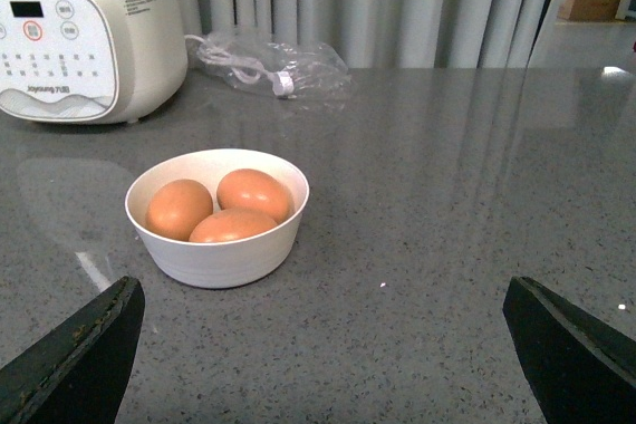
fingertips to the egg at (248, 189), forward component along the gripper's axis only (centimeters)? Roughly is fine.
Answer:
18
Estimate the left/right move needed to align the gripper with the egg at (248, 189). Answer in centimeters. Roughly is fine.
Answer:
left 3
what sideways move puts the gripper in line with the white bowl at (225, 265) (centimeters)? Roughly is fine.
Answer:
left 4
How far forward of the tool tip is the white bowl, along the tool axis (centimeters)? Roughly is fine.
Answer:
12
